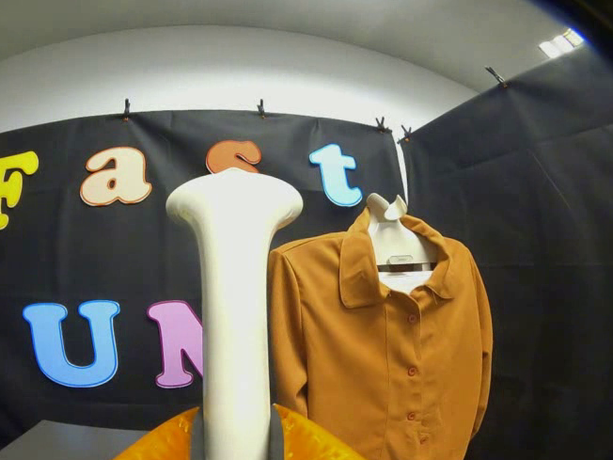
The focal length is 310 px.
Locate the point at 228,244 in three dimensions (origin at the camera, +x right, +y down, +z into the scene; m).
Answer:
(-0.038, 0.008, 0.148)

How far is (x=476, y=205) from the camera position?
3.151 ft

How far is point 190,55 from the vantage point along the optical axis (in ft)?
3.615

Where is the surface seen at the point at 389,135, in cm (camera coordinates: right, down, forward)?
(40.6, -51.0, 135.9)

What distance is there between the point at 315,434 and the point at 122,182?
964 millimetres

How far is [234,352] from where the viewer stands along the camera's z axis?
119mm

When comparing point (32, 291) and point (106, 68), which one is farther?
point (106, 68)

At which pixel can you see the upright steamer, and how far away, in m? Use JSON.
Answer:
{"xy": [234, 300], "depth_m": 0.133}

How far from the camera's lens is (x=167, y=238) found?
2.773 feet

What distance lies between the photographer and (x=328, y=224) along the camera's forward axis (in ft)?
3.525

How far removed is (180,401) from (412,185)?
1289 mm

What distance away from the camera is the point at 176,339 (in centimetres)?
77.2

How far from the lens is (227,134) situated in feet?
3.339

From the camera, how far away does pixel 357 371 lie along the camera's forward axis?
395 millimetres

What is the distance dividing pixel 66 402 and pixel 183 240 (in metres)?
0.702

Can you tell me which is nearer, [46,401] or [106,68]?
[46,401]

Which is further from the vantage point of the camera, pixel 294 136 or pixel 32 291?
pixel 294 136

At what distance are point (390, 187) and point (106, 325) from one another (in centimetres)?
119.7
